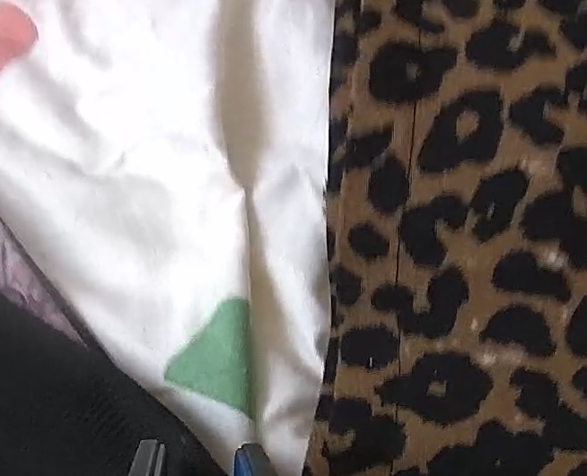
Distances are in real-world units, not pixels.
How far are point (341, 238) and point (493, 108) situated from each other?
0.058 m

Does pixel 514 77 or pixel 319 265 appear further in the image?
pixel 319 265

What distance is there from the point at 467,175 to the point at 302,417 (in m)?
0.090

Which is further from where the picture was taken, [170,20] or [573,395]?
[170,20]

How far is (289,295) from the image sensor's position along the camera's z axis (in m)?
0.233

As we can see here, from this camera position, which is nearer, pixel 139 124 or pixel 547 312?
pixel 547 312

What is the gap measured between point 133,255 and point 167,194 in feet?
0.099

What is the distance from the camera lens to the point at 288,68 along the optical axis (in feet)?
0.941

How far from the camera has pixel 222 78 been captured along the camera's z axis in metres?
0.278

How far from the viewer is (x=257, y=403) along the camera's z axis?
20.8cm

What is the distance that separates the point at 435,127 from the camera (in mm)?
188

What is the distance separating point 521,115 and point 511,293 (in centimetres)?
5.0

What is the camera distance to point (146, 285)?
0.786 ft

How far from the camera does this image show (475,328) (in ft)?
0.585

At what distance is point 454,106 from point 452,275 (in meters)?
0.049

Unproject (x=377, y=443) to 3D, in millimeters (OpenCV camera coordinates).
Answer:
(24, 56, 178)

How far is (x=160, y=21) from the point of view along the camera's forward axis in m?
0.315

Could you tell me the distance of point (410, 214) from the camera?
0.185 meters

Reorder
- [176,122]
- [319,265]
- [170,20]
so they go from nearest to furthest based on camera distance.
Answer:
[319,265] < [176,122] < [170,20]

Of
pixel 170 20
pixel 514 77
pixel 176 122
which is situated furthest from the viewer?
pixel 170 20

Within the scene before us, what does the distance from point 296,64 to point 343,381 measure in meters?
0.152

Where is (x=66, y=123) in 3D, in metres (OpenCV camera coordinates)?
(-0.104, -0.055, 0.298)

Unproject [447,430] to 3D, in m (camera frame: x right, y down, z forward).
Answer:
(0.043, 0.051, 0.174)
